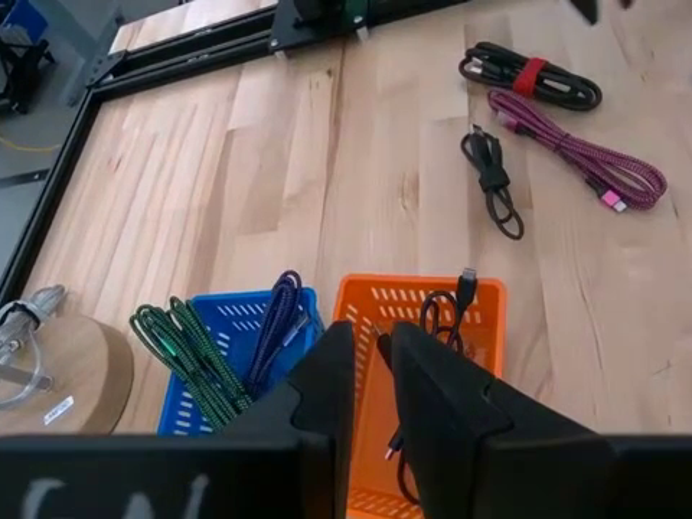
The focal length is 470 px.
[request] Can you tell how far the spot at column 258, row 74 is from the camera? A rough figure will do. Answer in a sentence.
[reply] The spot at column 258, row 74 has a depth from the camera of 0.59 m.
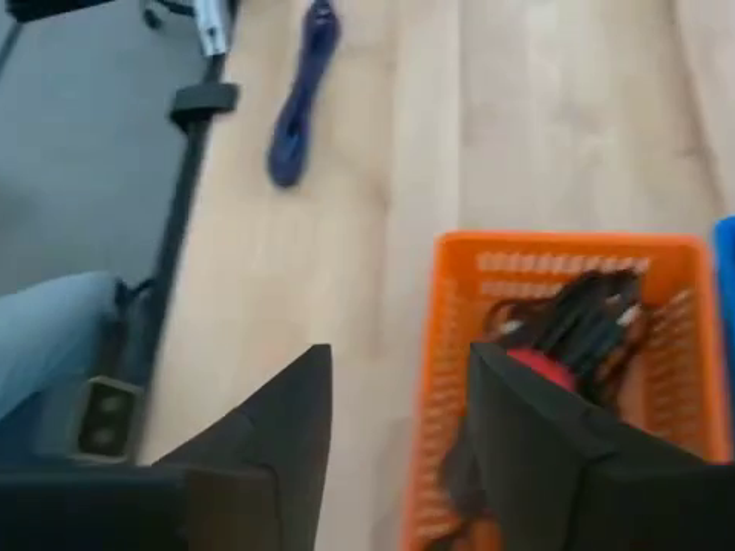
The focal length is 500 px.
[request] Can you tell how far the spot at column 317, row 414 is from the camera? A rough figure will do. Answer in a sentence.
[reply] The spot at column 317, row 414 has a depth from the camera of 0.08 m.
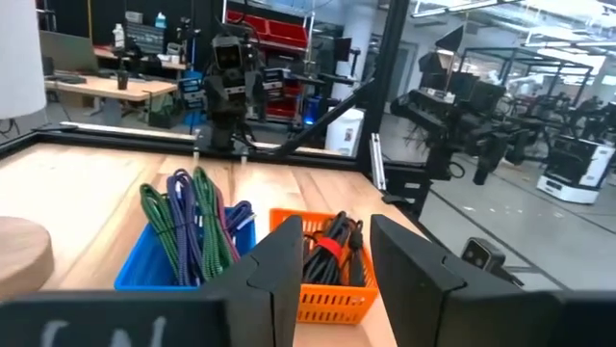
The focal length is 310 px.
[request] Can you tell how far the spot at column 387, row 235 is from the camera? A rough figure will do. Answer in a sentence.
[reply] The spot at column 387, row 235 has a depth from the camera of 0.09 m.
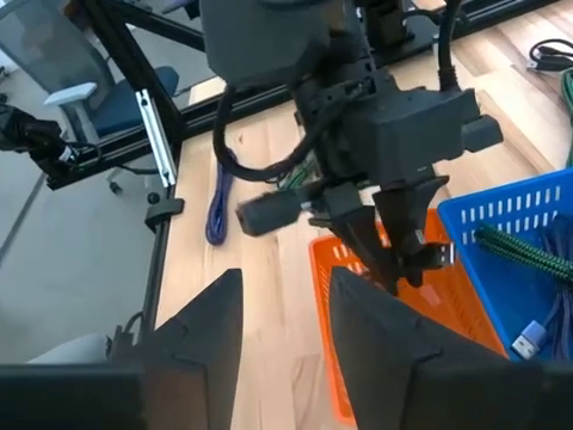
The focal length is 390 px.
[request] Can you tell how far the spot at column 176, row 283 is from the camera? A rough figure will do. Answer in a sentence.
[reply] The spot at column 176, row 283 has a depth from the camera of 0.45 m.
